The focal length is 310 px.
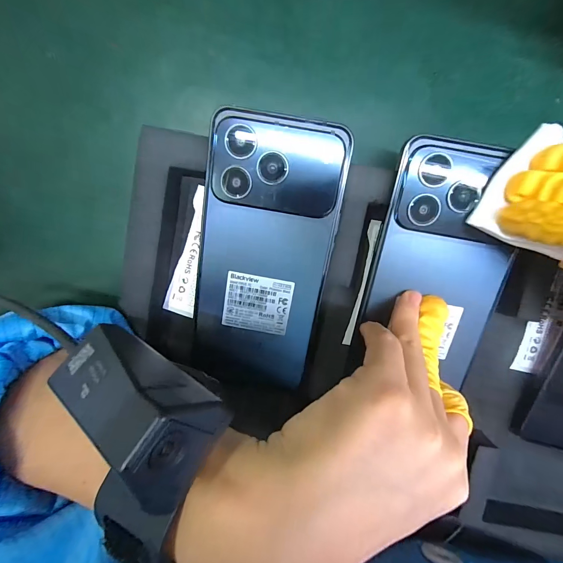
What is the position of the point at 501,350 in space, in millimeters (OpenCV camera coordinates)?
(148, 46, 207)

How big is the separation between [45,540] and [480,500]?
239 millimetres

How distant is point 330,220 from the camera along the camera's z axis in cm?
17.1

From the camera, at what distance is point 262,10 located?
7.71 inches

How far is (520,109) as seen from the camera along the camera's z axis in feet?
0.647

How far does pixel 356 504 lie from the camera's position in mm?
103

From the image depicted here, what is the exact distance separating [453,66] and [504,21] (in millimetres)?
39

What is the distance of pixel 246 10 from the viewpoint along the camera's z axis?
19.7 cm

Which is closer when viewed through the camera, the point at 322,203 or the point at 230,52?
the point at 322,203

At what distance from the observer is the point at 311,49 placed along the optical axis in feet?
0.645

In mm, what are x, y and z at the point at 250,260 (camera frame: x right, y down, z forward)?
(-18, -12, 180)

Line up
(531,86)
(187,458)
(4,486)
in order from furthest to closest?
(531,86)
(4,486)
(187,458)

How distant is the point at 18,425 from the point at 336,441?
0.458ft

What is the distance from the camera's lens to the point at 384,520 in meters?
0.107

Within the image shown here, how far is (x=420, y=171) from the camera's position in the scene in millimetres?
159

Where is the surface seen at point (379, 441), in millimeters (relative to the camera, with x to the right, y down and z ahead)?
(33, 55, 105)

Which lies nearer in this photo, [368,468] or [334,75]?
[368,468]

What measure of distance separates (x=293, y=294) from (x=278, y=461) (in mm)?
95

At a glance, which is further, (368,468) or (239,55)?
(239,55)

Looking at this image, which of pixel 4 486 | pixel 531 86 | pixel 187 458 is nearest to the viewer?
pixel 187 458

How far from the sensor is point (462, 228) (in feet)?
0.543

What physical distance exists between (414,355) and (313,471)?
69 millimetres
